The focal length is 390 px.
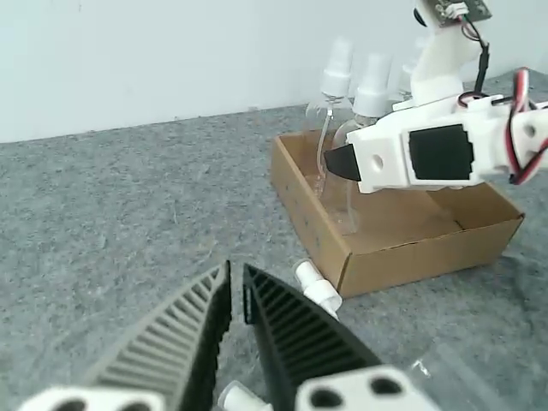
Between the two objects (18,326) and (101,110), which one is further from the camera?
(101,110)

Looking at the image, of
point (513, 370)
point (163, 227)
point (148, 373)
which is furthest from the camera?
point (163, 227)

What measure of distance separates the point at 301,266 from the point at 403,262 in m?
0.08

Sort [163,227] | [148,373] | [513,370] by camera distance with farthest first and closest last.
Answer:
1. [163,227]
2. [513,370]
3. [148,373]

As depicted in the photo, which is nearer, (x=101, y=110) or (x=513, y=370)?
(x=513, y=370)

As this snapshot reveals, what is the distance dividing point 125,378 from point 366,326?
9.18 inches

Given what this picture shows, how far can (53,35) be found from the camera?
40.8 centimetres

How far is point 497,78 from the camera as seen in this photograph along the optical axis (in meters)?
0.67

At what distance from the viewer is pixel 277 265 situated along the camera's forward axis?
32.7 centimetres

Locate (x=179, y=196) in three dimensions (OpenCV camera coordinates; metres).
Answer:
(-0.094, -0.012, 0.390)

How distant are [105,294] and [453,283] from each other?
0.28 m

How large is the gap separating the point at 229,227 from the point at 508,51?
602mm

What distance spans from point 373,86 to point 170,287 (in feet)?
0.70

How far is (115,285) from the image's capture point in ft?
0.99

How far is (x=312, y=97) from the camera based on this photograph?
0.57 m

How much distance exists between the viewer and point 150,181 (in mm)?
406

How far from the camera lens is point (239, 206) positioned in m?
0.38

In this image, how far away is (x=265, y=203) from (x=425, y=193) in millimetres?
173

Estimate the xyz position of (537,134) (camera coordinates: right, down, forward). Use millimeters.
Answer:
(114, -32, 167)

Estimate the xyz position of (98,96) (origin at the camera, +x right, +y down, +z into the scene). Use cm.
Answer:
(-20.8, -13.3, 46.3)

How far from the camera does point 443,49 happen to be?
0.24 metres

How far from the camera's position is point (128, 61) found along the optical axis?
45.2cm

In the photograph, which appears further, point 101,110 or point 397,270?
point 101,110
